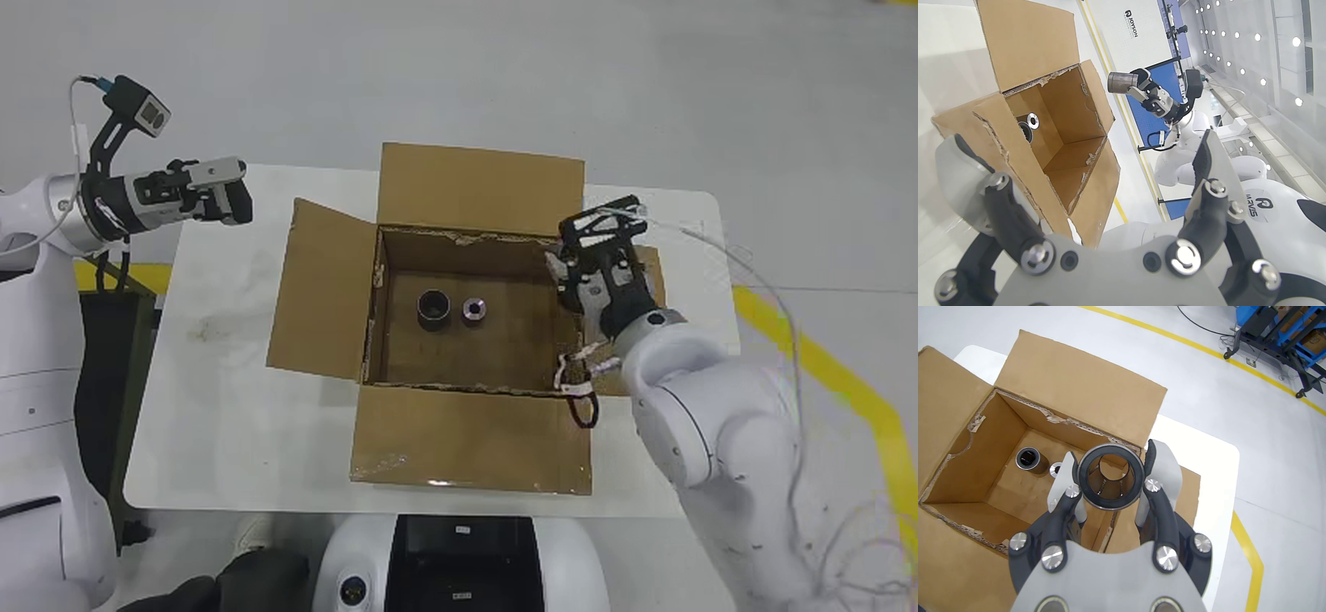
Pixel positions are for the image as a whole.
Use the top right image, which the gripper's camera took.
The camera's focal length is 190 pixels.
**Question:** How wide is the metal cylinder seen at (1122, 81) from the gripper's point of view in mm?
**Answer:** 69

